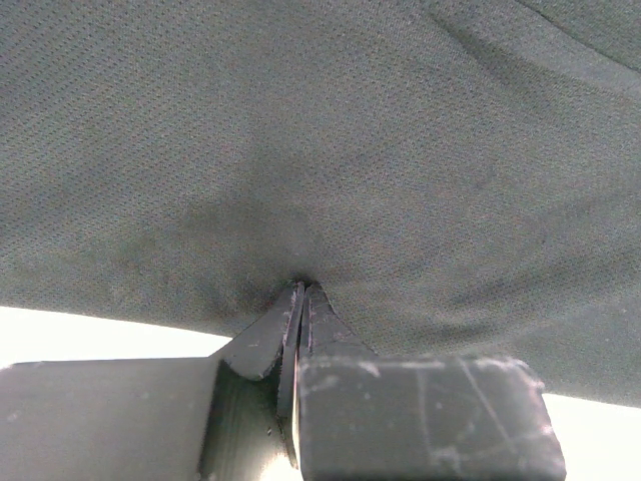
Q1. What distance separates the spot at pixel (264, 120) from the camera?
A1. The camera is 4.5 in from the spot at pixel (264, 120).

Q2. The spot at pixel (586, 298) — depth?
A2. Depth: 5.7 in.

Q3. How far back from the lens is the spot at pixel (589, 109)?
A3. The spot at pixel (589, 109) sits about 4.6 in away.

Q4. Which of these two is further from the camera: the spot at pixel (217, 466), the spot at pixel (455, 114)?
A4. The spot at pixel (455, 114) is further away.

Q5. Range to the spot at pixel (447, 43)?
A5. The spot at pixel (447, 43) sits about 4.2 in away.

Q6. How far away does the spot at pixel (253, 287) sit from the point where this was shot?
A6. 5.6 in from the camera.

